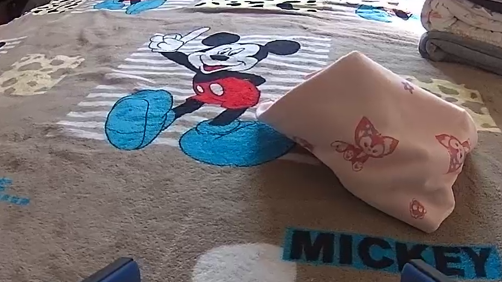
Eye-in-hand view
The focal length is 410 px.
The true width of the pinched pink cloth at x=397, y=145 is 9.9 centimetres.
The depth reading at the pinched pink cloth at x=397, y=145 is 30.3 centimetres.
